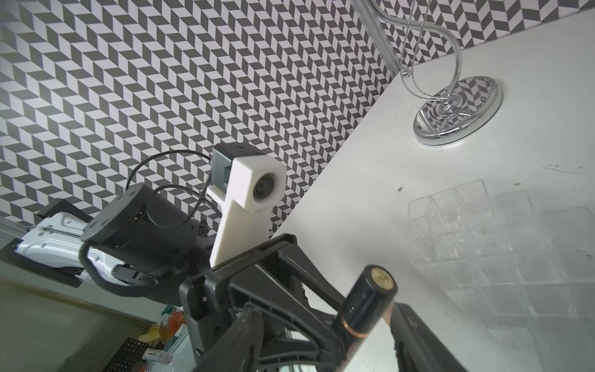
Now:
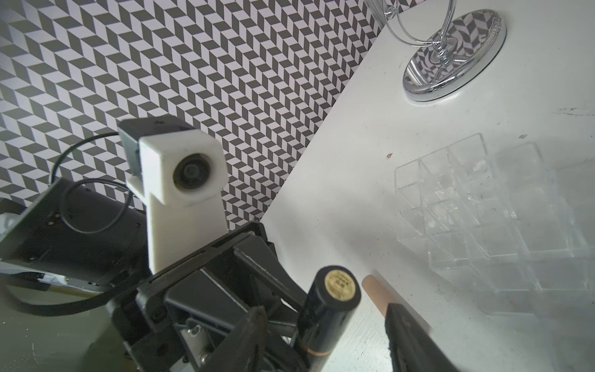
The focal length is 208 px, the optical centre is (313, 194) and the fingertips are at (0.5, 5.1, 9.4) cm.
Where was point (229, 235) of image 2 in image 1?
[269, 242]
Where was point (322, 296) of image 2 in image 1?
[370, 283]
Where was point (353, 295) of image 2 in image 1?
[392, 287]
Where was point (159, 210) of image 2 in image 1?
[234, 212]
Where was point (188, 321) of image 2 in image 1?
[246, 305]
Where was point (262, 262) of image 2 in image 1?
[303, 265]
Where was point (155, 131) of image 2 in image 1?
[242, 153]
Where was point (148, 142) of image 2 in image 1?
[241, 161]
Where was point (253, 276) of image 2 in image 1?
[293, 276]
